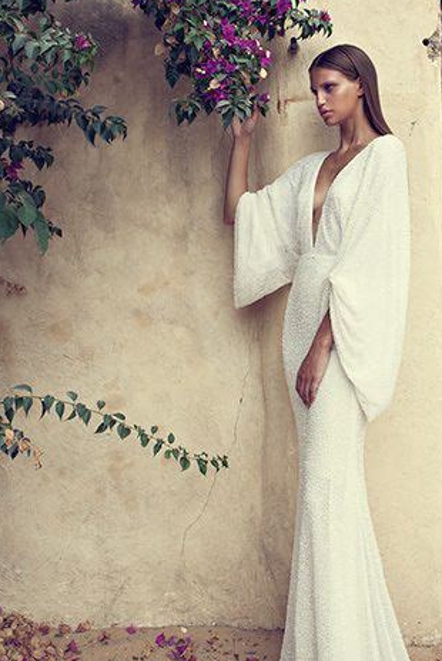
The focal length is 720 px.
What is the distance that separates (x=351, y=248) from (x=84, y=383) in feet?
4.10

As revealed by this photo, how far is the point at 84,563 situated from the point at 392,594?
1.20 metres

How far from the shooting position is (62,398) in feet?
9.34

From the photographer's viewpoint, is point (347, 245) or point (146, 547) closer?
point (347, 245)

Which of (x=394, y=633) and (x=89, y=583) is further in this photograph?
(x=89, y=583)

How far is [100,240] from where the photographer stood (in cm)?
279

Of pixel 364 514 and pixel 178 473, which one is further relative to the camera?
pixel 178 473

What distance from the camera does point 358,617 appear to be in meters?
2.16

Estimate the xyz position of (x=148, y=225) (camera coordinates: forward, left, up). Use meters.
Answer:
(2.77, 0.28, 0.41)

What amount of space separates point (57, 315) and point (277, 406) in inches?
36.4

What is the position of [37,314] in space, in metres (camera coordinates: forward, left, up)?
(2.83, 0.72, 0.07)

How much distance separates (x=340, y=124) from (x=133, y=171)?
0.85 m

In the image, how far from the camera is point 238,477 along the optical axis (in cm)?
283

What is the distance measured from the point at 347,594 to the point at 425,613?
2.40ft

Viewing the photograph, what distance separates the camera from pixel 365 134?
2.25 meters

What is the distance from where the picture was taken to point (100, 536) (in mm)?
2903

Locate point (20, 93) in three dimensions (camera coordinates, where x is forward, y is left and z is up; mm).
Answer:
(2431, 680, 807)

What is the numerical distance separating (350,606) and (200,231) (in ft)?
4.63

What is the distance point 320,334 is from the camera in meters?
2.17

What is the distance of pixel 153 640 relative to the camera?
285 cm

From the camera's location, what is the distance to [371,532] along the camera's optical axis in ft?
7.40
